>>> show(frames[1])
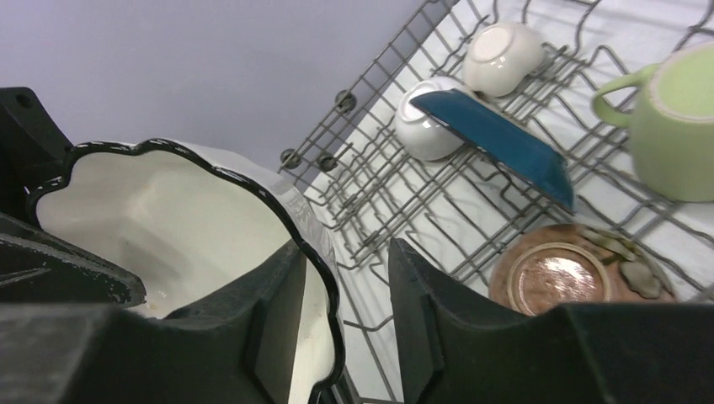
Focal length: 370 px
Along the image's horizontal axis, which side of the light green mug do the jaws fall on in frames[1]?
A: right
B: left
B
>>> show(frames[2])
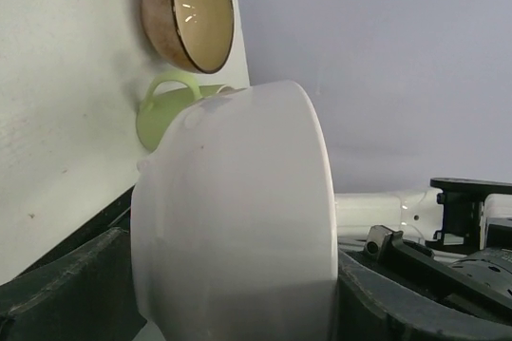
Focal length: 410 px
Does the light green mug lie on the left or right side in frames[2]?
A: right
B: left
B
